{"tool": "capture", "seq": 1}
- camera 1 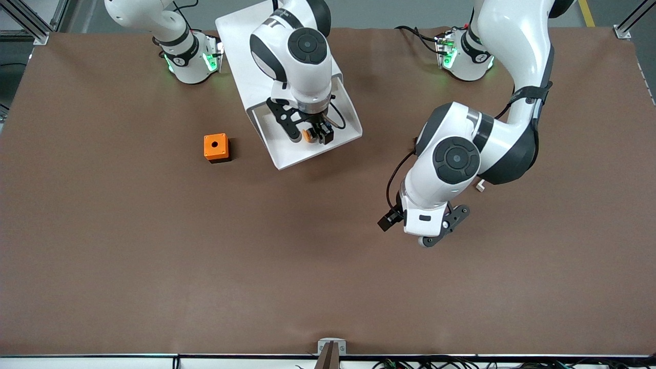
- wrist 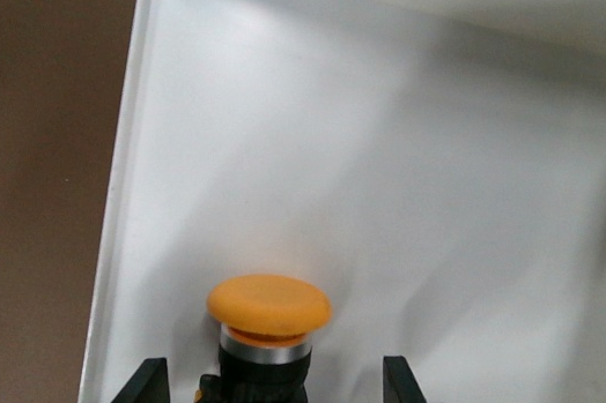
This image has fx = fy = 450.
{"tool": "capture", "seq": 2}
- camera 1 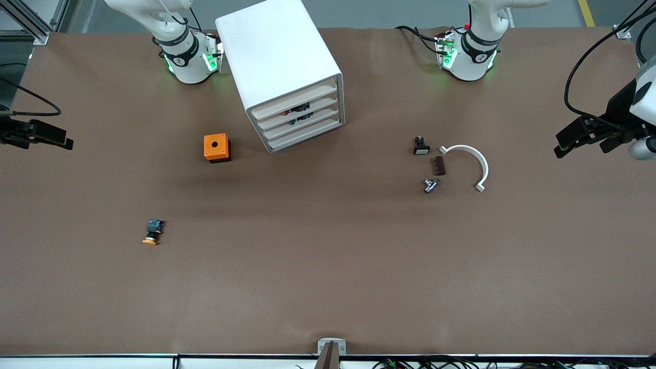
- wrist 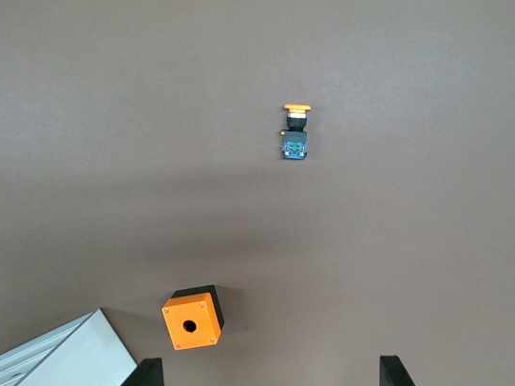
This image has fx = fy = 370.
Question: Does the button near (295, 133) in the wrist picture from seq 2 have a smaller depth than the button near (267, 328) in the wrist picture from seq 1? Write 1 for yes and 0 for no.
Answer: 0

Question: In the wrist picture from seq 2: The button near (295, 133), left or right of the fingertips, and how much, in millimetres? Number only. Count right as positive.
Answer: +15

